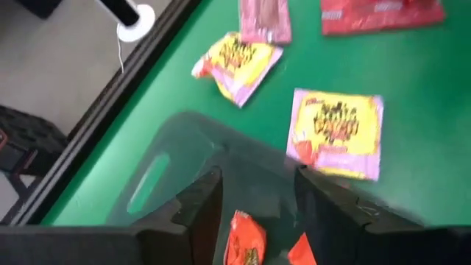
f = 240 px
Sorting detections by x descending, would the red candy wrapper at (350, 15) come after or before an object sitting exactly at the image centre?
before
Pushing a blind up over this picture from the bottom, which disappears first: the red candy wrapper or the Sour Patch packet at (334, 137)?
the Sour Patch packet
When the gripper slides sideways to push the red candy wrapper, which side of the gripper leads, left or right, from the camera's view?
right
If this photo were flipped left to right, which half would the Sour Patch packet at (334, 137) appear in, right or left?
left
